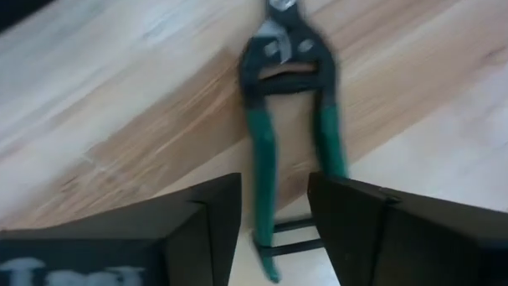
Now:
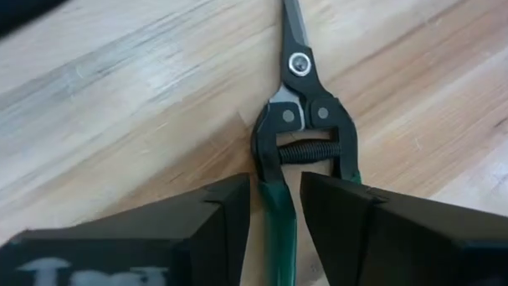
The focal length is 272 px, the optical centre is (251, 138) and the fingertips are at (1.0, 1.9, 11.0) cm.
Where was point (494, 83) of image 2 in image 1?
[481, 16]
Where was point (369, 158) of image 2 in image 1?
[352, 89]
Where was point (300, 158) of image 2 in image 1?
[285, 89]
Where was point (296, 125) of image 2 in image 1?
[277, 59]
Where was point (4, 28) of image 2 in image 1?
out of view
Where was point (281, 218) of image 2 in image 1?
[266, 149]
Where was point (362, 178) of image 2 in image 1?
[343, 108]
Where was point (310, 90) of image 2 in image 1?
[292, 23]
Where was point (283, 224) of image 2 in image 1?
[268, 154]
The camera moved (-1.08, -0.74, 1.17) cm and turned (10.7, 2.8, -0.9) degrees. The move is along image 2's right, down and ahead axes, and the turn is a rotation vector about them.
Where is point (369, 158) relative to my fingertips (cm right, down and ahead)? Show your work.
Match in image 1: (352, 89)
Lens distortion: small
With the camera's turn undone = (352, 89) rotated by (-10.7, -2.8, 0.9) degrees = (336, 142)
Disparity in x = 336 - 369 = -33 px
Pixels from centre = 336 - 251 = 85 px
Depth = (focal length * move right - pixels from centre * move ahead) / disparity = (272 * (-1.08) - 85 * 1.17) / (-33) = (-293.76 - 99.45) / (-33) = -393.21 / (-33) = 11.9 cm
Right of the camera = (x - centre x) * depth / focal length = (369 - 251) * 11.9 / 272 = 5.2 cm
Down from the camera = (y - centre y) * depth / focal length = (158 - 138) * 11.9 / 272 = 0.9 cm
From the fingertips = (right, down, depth) - fingertips = (5.2, 0.9, 11.9) - (1.0, 1.9, 11.0) = (4.2, -1.0, 0.9) cm
Would closing now pinch that exact spot? maybe
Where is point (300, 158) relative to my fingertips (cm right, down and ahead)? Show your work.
Match in image 1: (285, 89)
Lens distortion: small
With the camera's turn undone = (285, 89) rotated by (-10.7, -2.8, 0.9) degrees = (271, 141)
Disparity in x = 271 - 300 = -29 px
Pixels from centre = 271 - 251 = 20 px
Depth = (focal length * move right - pixels from centre * move ahead) / disparity = (272 * (-1.08) - 20 * 1.17) / (-29) = (-293.76 - 23.4) / (-29) = -317.16 / (-29) = 10.9 cm
Right of the camera = (x - centre x) * depth / focal length = (300 - 251) * 10.9 / 272 = 2.0 cm
Down from the camera = (y - centre y) * depth / focal length = (158 - 138) * 10.9 / 272 = 0.8 cm
From the fingertips = (right, down, depth) - fingertips = (2.0, 0.8, 10.9) - (1.0, 1.9, 11.0) = (1.0, -1.1, -0.1) cm
Would closing now pinch that exact spot? maybe
